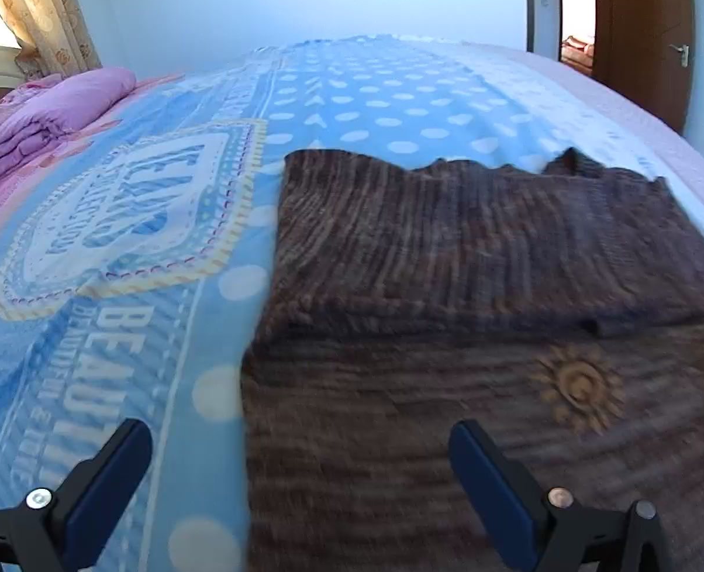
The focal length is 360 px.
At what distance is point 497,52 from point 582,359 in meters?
1.081

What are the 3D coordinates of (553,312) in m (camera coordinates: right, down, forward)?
(0.108, 0.011, 0.169)

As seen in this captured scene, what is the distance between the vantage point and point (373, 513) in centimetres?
11.2

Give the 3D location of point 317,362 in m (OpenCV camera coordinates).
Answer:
(-0.015, 0.035, 0.159)

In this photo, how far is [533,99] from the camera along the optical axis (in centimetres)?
46.9

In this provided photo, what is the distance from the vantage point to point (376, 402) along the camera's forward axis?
147 mm

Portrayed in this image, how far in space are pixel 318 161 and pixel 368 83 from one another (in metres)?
0.340

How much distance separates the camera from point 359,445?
13.2cm

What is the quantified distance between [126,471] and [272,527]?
2.34 inches

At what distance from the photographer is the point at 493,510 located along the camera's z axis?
0.240ft

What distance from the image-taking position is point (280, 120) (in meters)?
0.395

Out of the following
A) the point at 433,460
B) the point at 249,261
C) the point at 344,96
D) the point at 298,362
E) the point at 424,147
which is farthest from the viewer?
the point at 344,96

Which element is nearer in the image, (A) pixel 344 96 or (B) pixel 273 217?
(B) pixel 273 217

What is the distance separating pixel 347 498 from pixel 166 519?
0.243 ft

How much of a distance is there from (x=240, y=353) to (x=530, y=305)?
0.151m

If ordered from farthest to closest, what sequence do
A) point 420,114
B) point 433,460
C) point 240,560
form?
1. point 420,114
2. point 433,460
3. point 240,560

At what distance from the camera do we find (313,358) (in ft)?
0.526

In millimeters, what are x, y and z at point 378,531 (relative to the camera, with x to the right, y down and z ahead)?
(13, 88, 107)

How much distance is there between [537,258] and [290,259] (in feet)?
0.481

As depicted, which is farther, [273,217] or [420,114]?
[420,114]

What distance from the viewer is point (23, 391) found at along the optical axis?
0.142 meters

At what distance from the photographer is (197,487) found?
118 millimetres
